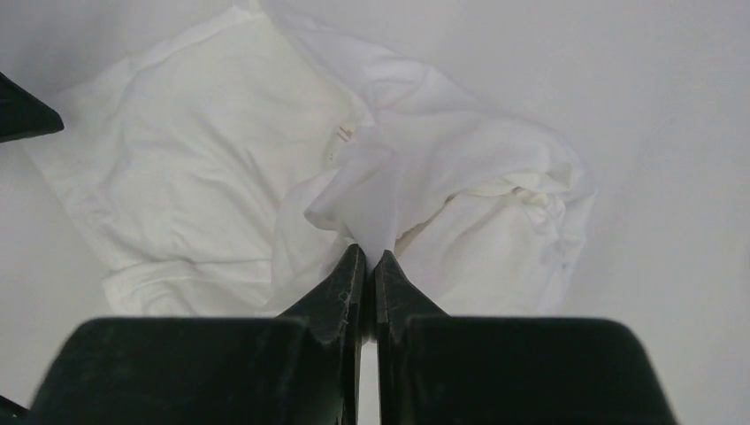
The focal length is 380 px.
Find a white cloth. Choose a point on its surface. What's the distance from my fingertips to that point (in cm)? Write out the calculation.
Where the fingertips would meet: at (369, 257), depth ≈ 14.9 cm
White cloth: at (211, 124), depth ≈ 31.3 cm
Forward = object depth - fingertip depth = 31.3 - 14.9 = 16.4 cm
Right of the fingertips ≈ -13.3 cm
Down from the fingertips ≈ -9.0 cm
Total distance = sqrt(forward^2 + right^2 + down^2) = sqrt(16.4^2 + (-13.3)^2 + (-9.0)^2) = 23.0 cm
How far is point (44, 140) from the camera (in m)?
0.311
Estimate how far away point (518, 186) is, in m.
0.277
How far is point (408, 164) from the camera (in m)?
0.292
